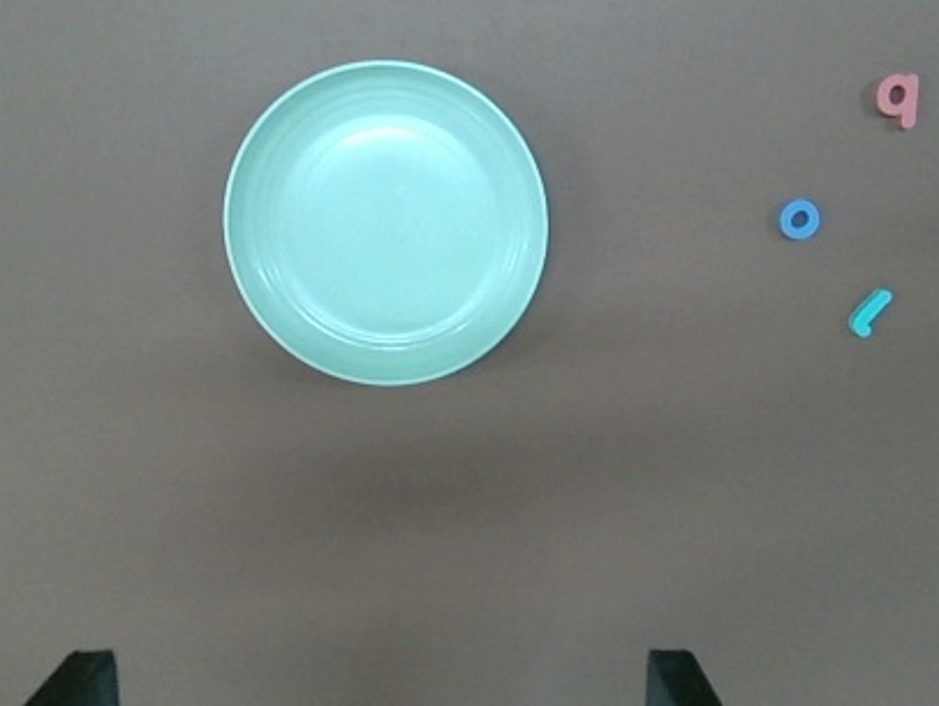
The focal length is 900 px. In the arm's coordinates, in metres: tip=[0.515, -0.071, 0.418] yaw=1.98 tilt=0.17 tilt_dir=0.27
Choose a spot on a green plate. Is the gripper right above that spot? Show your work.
Green plate: at (385, 207)
Where the gripper would land: (439, 265)
Error right in the image ≈ -0.034 m
Error up in the image ≈ 0.038 m
Image right, in the arm's axes = (cos(yaw), sin(yaw)) = (cos(1.98), sin(1.98)) = (-0.398, 0.917)
Image up, in the arm's axes = (-sin(yaw), cos(yaw)) = (-0.917, -0.398)
Move = error right × image right + error up × image up = -0.034 × (-0.398, 0.917) + 0.038 × (-0.917, -0.398) = (-0.021, -0.046) m
Target = tip + move = (0.515, -0.071) + (-0.021, -0.046) = (0.494, -0.117) m
Distance to move = √((-0.021)² + (-0.046)²) = 0.051 m
Lined up (within 0.02 m)? 0.051 ≥ 0.02, so no
